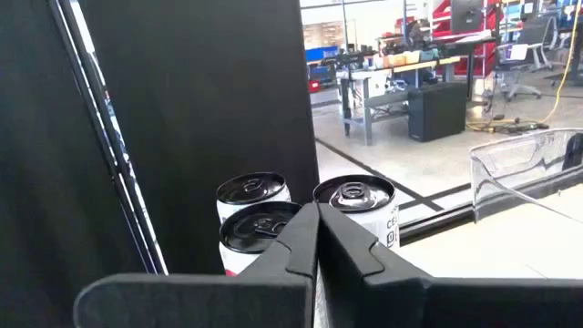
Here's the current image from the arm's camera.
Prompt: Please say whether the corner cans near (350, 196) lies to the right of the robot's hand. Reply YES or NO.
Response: YES

